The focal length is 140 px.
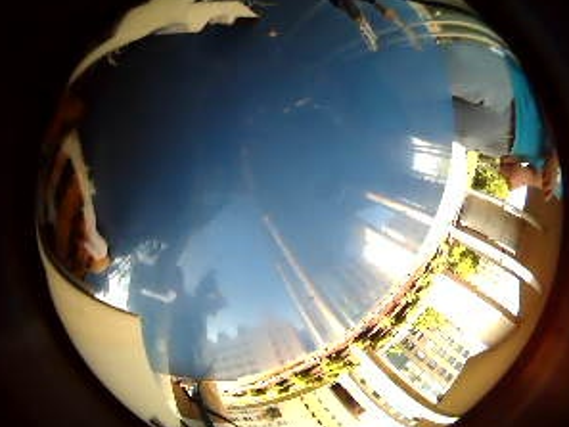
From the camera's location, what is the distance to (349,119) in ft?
0.23

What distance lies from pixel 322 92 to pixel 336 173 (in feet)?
0.15

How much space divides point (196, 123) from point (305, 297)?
0.466ft

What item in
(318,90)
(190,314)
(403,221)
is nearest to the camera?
(318,90)

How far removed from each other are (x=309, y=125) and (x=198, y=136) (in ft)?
0.17

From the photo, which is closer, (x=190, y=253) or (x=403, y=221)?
(x=190, y=253)

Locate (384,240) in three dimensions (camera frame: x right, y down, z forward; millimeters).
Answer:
(87, 25, 109)

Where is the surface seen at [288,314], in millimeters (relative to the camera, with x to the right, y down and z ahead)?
(2, 96, 120)

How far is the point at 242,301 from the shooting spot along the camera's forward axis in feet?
0.30

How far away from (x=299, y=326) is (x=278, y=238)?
0.415ft

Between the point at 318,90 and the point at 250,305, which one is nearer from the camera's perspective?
the point at 318,90

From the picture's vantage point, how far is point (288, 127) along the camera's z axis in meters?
0.06

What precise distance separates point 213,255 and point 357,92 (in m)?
0.13

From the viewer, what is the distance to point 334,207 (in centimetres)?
8.8

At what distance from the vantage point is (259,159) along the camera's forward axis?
63 millimetres

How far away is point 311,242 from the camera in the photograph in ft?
0.30

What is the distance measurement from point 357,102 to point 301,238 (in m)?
0.09

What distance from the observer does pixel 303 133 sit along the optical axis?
0.212ft

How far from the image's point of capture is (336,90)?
6.1cm

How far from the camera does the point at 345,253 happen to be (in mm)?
107

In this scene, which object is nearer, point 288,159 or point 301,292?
point 288,159

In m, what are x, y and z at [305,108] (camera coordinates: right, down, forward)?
(0.010, -0.052, 0.060)

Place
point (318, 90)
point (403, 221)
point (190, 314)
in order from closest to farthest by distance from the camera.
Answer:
point (318, 90), point (190, 314), point (403, 221)
